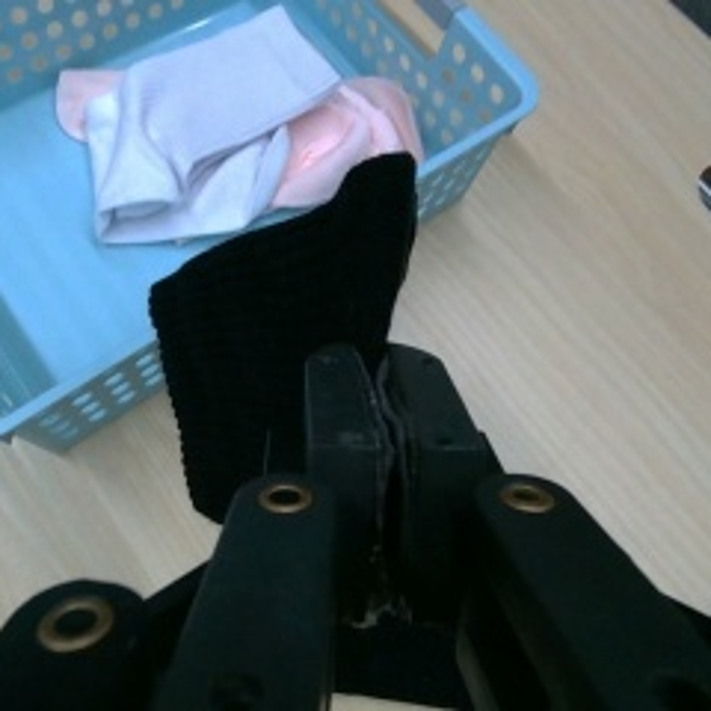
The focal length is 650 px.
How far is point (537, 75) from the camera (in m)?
0.41
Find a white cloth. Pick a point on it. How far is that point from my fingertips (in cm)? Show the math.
Where the fingertips would meet: at (363, 404), depth ≈ 11.2 cm
White cloth: at (185, 131), depth ≈ 33.8 cm
Forward = object depth - fingertip depth = 33.8 - 11.2 = 22.6 cm
Right of the fingertips ≈ -7.5 cm
Down from the fingertips ≈ -12.7 cm
Straight-line distance = √(forward² + right² + down²) = √(22.6² + (-7.5)² + (-12.7)²) = 27.0 cm
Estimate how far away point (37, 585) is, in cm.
28.7
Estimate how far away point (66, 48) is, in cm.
35.6
